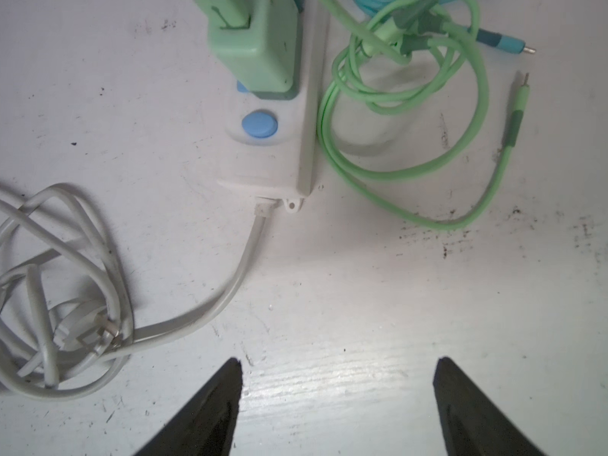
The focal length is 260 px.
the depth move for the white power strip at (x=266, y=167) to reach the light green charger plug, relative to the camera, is closer
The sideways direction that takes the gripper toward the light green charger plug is left.
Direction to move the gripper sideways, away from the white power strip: right.
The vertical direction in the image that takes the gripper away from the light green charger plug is down.
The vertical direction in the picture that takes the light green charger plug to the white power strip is down.
